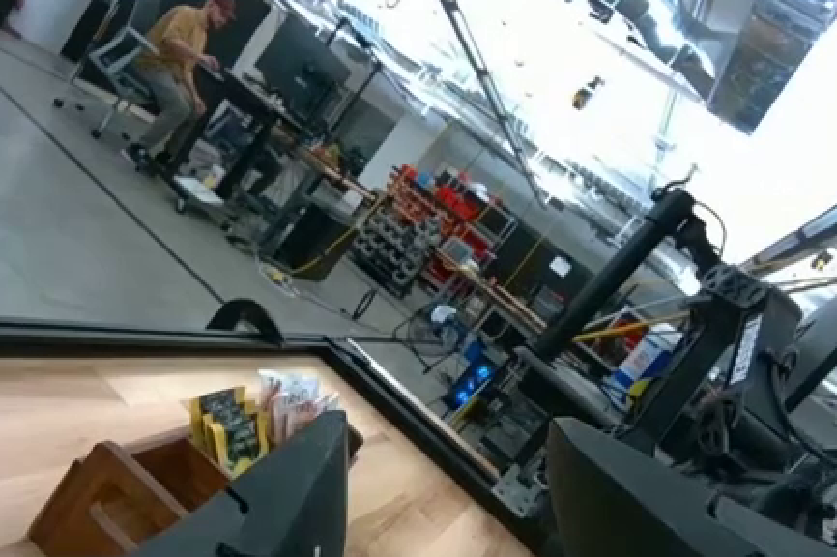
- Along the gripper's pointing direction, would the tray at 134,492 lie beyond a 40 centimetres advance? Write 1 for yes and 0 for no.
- 0
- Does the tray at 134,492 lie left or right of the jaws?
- left
